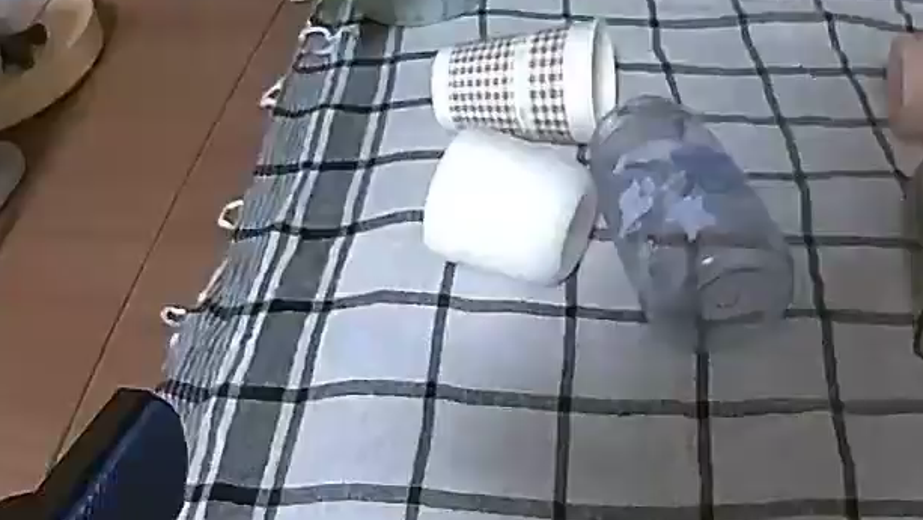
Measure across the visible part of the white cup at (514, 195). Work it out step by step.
True size ~ 6.1 cm
Edge pixels: (493, 272), (529, 143)
Size in pixels = sqrt((529 - 493)**2 + (272 - 143)**2) = 134 px
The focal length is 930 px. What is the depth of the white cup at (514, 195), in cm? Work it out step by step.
Depth = focal length * true size / size in pixels = 930 * 6.1 / 134 = 42.3 cm
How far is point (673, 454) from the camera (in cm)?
36.3
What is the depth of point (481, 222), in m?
0.410
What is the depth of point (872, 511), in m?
0.335
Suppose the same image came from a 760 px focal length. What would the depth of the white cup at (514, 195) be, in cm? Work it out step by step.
Depth = focal length * true size / size in pixels = 760 * 6.1 / 134 = 34.6 cm
